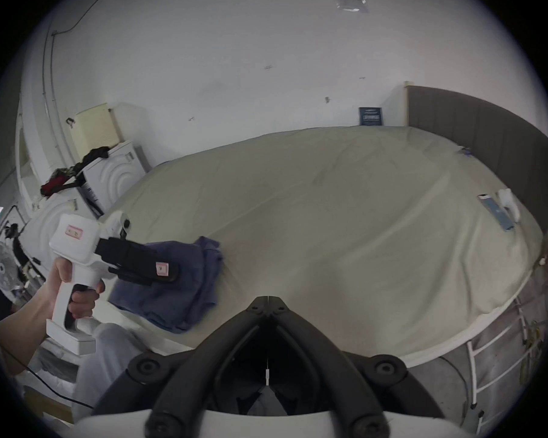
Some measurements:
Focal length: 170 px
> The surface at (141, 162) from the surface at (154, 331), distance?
Approximately 170.4 centimetres.
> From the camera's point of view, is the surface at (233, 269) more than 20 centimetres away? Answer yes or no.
Yes.
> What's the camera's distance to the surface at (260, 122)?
Approximately 106.8 centimetres.
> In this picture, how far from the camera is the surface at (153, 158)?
Approximately 126.5 centimetres.
